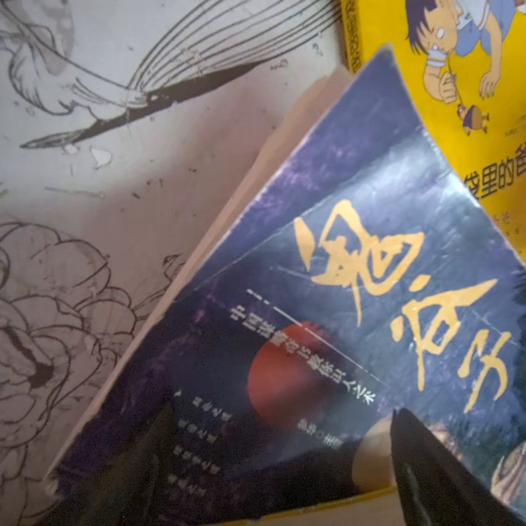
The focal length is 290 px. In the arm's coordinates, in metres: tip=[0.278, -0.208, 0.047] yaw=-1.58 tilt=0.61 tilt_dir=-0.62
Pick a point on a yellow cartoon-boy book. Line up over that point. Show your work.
Yellow cartoon-boy book: pixel (505, 136)
Going straight down, the gripper lands at: (274, 422)
Error right in the picture ≈ 0.148 m
Error up in the picture ≈ 0.117 m
Picture right, in the arm's axes = (cos(yaw), sin(yaw)) = (cos(-1.58), sin(-1.58)) = (-0.009, -1.000)
Picture up, in the arm's axes = (-sin(yaw), cos(yaw)) = (1.000, -0.009)
Move = error right × picture right + error up × picture up = 0.148 × (-0.009, -1.000) + 0.117 × (1.000, -0.009) = (0.116, -0.149) m
Target = tip + move = (0.278, -0.208) + (0.116, -0.149) = (0.394, -0.357) m
Distance to move = √(0.116² + (-0.149)²) = 0.189 m
Already lined up (within 0.02 m)? 0.189 ≥ 0.02, so no
